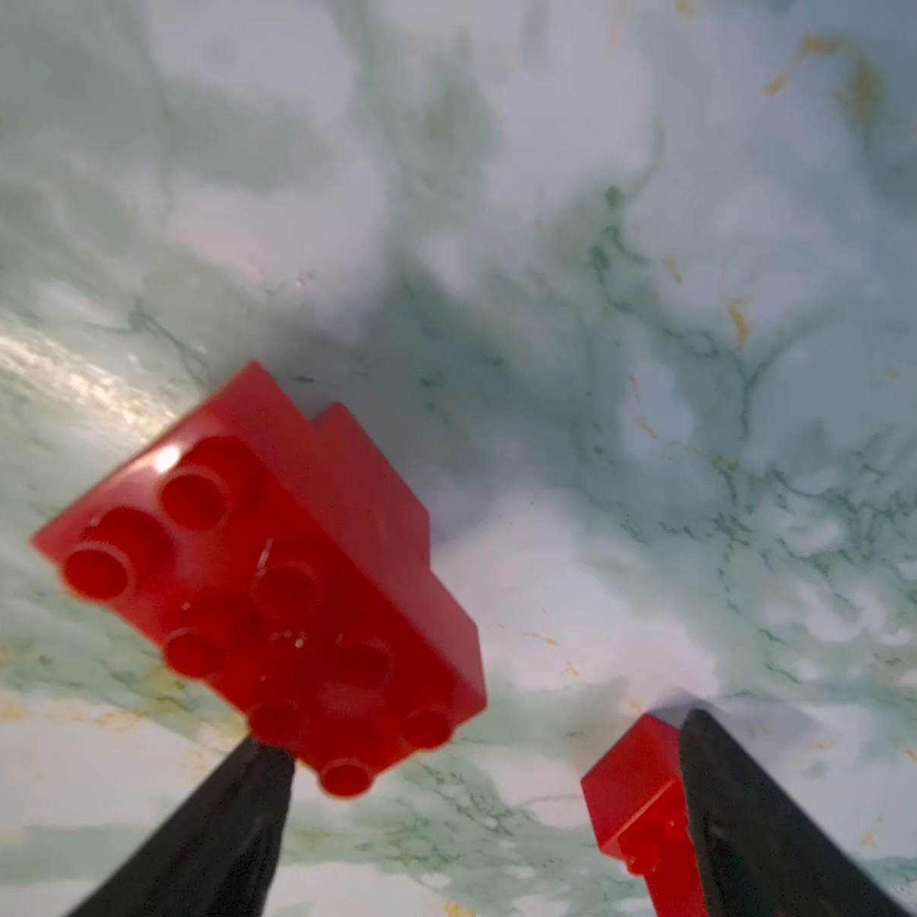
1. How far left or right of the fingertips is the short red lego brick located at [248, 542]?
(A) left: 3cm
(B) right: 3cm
A
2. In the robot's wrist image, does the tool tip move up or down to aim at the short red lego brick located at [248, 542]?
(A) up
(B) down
A
